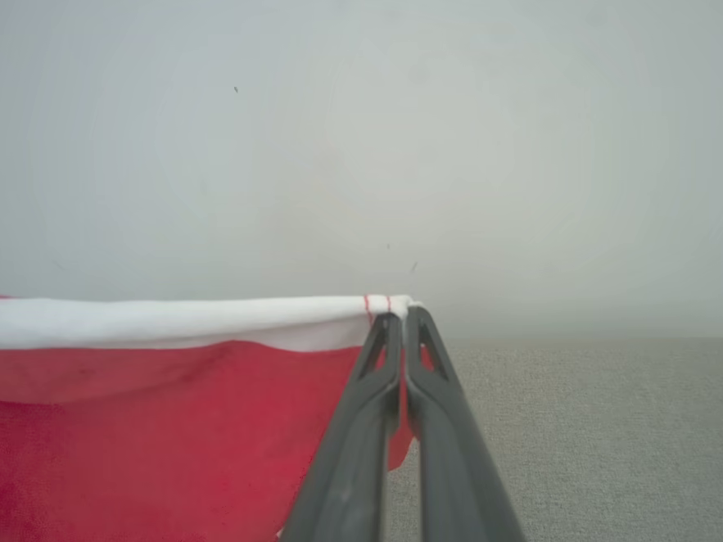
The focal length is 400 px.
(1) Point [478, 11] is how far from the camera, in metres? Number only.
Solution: 0.37
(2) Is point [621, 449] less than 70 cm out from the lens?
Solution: yep
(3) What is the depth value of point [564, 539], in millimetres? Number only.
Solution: 234
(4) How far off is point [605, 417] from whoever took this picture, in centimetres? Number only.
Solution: 30
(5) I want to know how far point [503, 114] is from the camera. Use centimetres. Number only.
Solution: 41
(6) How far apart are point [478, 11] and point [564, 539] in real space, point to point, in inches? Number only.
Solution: 17
